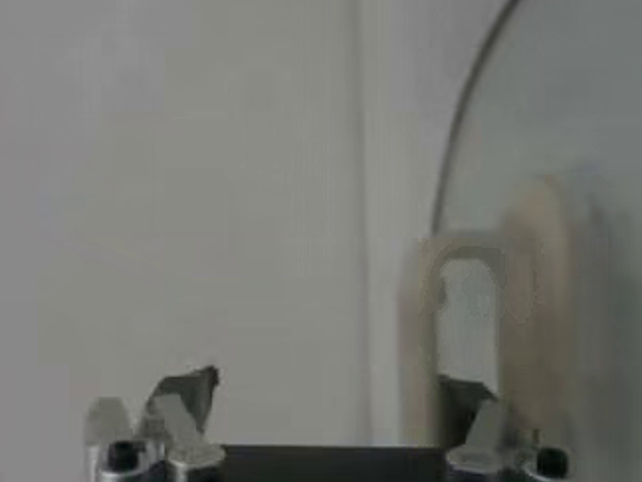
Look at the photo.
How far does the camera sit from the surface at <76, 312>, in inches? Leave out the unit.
16.8
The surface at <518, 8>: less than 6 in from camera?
No
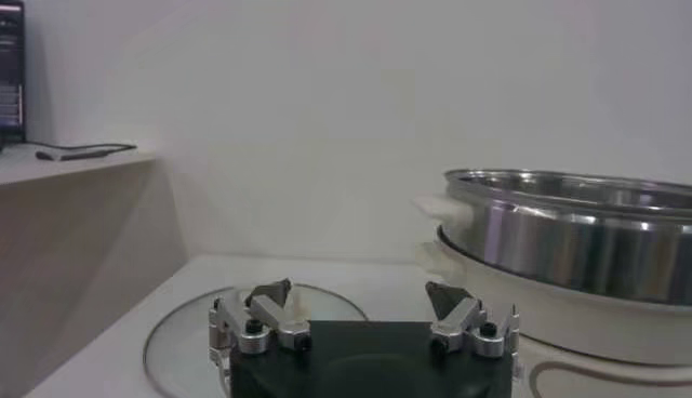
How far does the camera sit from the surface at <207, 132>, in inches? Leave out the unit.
26.8
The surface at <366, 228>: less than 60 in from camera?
Yes
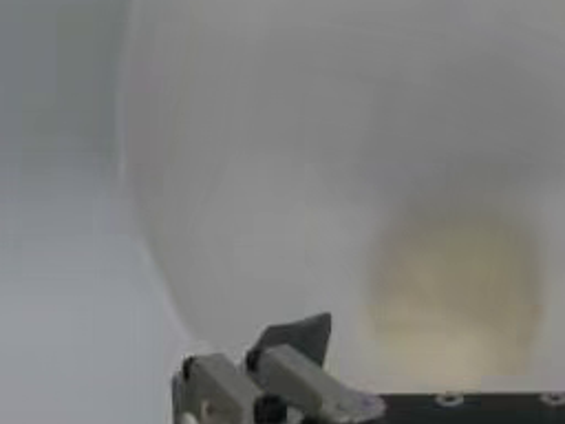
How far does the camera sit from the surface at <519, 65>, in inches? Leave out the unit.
12.5
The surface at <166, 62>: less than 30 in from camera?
Yes
